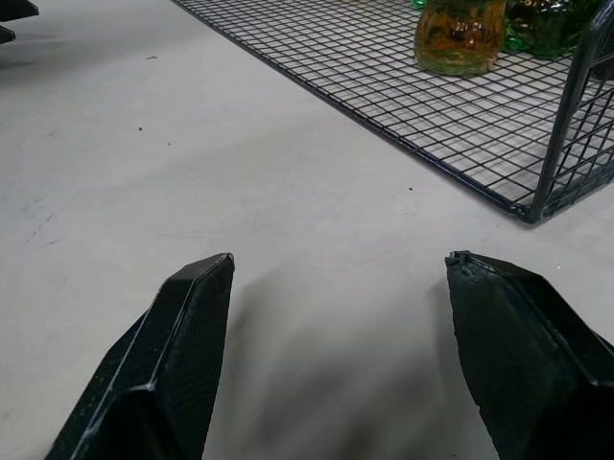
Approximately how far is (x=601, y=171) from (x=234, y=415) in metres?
0.163

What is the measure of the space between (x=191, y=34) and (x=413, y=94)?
0.675ft

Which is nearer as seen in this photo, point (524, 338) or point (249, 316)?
point (524, 338)

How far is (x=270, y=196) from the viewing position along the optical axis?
0.151 metres

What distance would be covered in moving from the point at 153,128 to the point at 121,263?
9.6 centimetres

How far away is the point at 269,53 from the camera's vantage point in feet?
0.899

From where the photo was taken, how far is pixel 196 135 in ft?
0.625

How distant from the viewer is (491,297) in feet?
0.251

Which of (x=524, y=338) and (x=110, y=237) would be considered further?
(x=110, y=237)

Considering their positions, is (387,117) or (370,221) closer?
(370,221)

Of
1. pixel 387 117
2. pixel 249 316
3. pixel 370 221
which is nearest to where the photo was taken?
pixel 249 316

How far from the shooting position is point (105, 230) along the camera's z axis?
143 mm

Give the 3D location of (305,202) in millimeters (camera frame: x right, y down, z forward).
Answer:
(2, -11, 148)

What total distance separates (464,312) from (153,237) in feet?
0.350

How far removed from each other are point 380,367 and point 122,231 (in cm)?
10.5

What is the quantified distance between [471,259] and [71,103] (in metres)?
0.243

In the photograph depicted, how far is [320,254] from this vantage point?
0.128 meters

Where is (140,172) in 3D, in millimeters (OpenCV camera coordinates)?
(-73, -27, 170)

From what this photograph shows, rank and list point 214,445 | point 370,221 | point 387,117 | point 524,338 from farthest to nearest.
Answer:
point 387,117, point 370,221, point 214,445, point 524,338

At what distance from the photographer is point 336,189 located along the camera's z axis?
153 mm

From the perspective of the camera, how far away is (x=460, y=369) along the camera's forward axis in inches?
3.85

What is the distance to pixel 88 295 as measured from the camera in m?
0.120

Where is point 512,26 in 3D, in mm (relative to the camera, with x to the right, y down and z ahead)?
(143, -138, 250)
